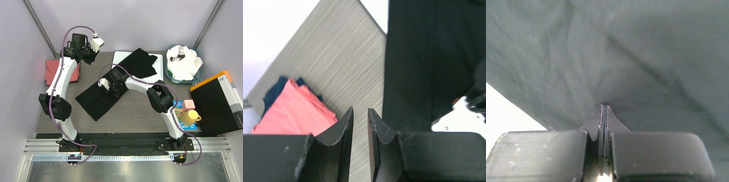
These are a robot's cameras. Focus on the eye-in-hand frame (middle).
Prompt: Lateral shift needed to align the end effector with the folded coral-pink t-shirt near (293, 110), in cm?
Response: The off-center distance of the folded coral-pink t-shirt near (293, 110) from the gripper centerline is 19.9 centimetres to the left.

Prompt: Along the approach vector, what's the offset from the TCP to the dark blue cloth near (276, 85), in cm?
Response: To be level with the dark blue cloth near (276, 85), the gripper must still advance 23.0 centimetres.

Prompt: how much further forward from the jaw tips to the folded coral-pink t-shirt near (293, 110)
In cm, please.
Response: The forward offset of the folded coral-pink t-shirt near (293, 110) from the gripper's fingertips along the gripper's axis is 14.9 centimetres.

Prompt: Please say whether the dark blue cloth near (276, 85) lies to the right of the robot's hand. Answer yes or no.
Response: no

